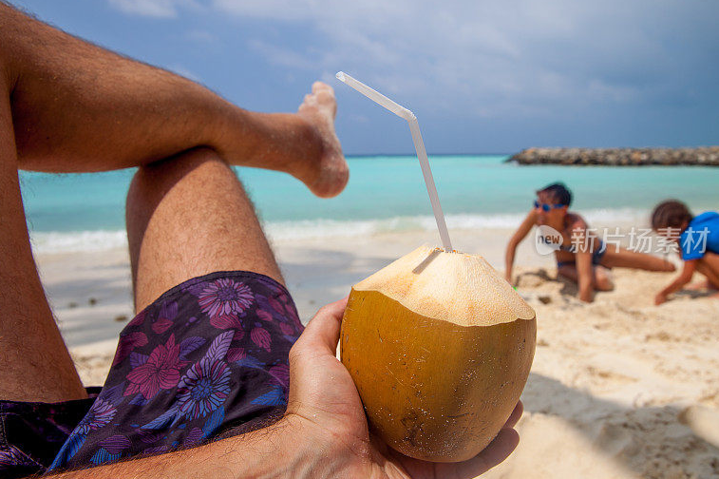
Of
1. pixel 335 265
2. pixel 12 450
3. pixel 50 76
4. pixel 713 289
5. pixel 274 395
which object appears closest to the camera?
pixel 12 450

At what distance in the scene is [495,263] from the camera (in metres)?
5.02

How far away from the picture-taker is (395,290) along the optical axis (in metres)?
0.91

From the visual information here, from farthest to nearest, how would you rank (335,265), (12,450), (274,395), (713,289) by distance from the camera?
(335,265) → (713,289) → (274,395) → (12,450)

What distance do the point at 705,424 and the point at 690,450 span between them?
20 centimetres

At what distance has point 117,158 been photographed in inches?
56.9

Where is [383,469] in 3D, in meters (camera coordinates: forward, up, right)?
(0.91, -0.44, 0.05)

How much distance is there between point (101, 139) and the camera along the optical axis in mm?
1345

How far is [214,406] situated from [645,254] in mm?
4926

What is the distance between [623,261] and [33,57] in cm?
492

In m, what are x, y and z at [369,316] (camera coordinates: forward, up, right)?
(0.92, -0.15, 0.02)

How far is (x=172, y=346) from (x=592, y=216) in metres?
9.38

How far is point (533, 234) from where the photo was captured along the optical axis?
5.61 meters

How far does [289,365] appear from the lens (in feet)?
3.31

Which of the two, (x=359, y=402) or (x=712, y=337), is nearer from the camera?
(x=359, y=402)

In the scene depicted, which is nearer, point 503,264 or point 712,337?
point 712,337

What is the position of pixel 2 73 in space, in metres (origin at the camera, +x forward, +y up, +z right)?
(1.05, 0.36, -0.78)

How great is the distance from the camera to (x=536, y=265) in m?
5.01

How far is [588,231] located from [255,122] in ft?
12.6

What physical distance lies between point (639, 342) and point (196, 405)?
2460mm

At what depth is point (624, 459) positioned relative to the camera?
5.04 ft

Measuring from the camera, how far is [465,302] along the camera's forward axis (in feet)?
2.88

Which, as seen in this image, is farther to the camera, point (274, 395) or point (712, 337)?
point (712, 337)
